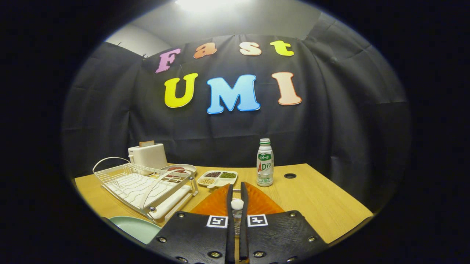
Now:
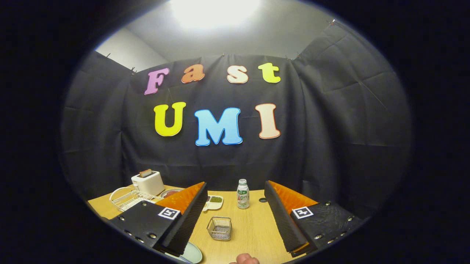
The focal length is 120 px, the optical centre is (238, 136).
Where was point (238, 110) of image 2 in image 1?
[253, 77]
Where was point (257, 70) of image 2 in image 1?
[269, 46]
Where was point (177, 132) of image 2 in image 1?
[187, 101]
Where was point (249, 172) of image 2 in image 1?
hidden
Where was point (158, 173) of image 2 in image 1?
[161, 144]
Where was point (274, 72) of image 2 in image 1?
[287, 47]
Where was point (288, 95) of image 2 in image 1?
[304, 67]
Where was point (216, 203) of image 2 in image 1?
[228, 179]
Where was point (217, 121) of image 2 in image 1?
[231, 87]
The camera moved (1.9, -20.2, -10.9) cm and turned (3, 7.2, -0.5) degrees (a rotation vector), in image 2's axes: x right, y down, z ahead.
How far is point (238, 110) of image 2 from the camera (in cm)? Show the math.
In image 1: (253, 77)
Lens distortion: too large to triangulate
Depth by eye ≈ 86.7 cm
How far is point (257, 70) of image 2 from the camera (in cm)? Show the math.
In image 1: (269, 46)
Lens distortion: too large to triangulate
Depth by eye ≈ 90.2 cm
